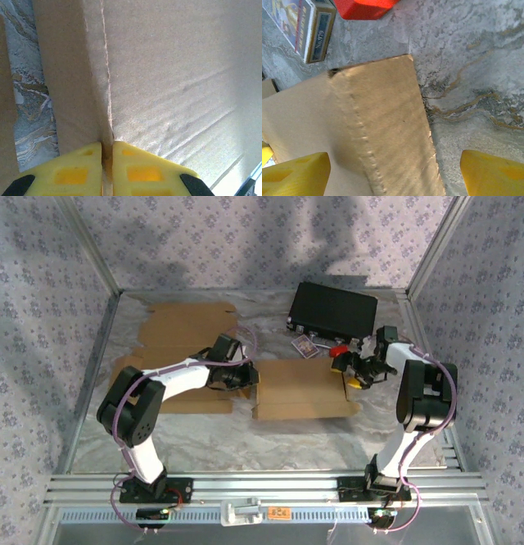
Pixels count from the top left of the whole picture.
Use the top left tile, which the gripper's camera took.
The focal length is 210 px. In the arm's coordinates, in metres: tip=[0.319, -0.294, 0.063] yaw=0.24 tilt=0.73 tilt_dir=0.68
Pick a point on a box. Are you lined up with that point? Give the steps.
Box: at (169, 54)
Where the gripper would land if it went straight down: (75, 134)
Gap right in the picture ≈ 0.045 m
Gap up in the picture ≈ 0.044 m
Picture right, in the arm's axes = (cos(yaw), sin(yaw)) = (cos(0.24), sin(0.24)) = (0.971, 0.238)
Picture up, in the arm's axes = (-sin(yaw), cos(yaw)) = (-0.238, 0.971)
Move = gap right * picture right + gap up * picture up = 0.045 * (0.971, 0.238) + 0.044 * (-0.238, 0.971) = (0.033, 0.053) m
New position = tip + move = (0.319, -0.294) + (0.033, 0.053) = (0.352, -0.241) m
Distance to move = sqrt(0.033^2 + 0.053^2) = 0.062 m
Lined up (within 0.02 m)? 0.062 >= 0.02, so no
